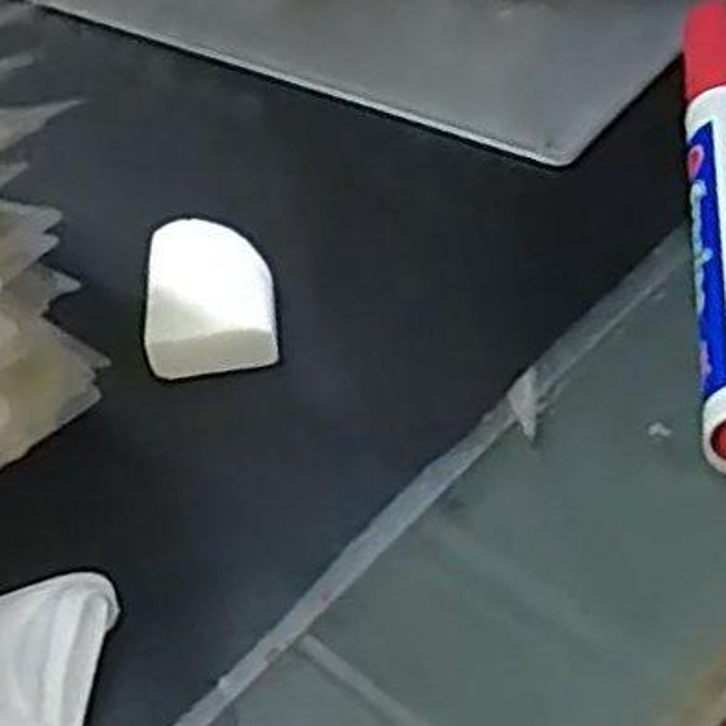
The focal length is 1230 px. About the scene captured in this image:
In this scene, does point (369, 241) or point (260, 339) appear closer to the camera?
point (260, 339)

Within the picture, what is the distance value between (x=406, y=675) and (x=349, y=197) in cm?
27.1

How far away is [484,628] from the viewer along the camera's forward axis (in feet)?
0.650

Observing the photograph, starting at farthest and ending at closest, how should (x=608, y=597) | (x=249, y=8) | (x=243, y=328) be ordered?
(x=249, y=8)
(x=243, y=328)
(x=608, y=597)

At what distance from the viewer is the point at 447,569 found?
20.6cm

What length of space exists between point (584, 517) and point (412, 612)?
0.117 ft

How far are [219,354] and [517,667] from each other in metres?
0.088

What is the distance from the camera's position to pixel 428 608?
201 mm

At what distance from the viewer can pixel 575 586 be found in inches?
8.01

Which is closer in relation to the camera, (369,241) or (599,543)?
(599,543)

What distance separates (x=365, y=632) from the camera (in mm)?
198

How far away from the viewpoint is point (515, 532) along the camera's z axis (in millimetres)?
212

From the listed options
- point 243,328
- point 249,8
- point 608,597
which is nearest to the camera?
point 608,597

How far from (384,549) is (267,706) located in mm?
35

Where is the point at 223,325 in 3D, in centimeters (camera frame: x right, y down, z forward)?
(-2.7, -0.7, 24.0)

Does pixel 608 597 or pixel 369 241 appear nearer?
pixel 608 597

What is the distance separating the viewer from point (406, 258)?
0.441m

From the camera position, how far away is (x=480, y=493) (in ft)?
0.713

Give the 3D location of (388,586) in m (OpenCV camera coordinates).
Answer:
(0.004, 0.037, 0.204)

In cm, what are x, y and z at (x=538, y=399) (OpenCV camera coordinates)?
(3.2, 0.7, 22.9)

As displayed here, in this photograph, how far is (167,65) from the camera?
464 mm
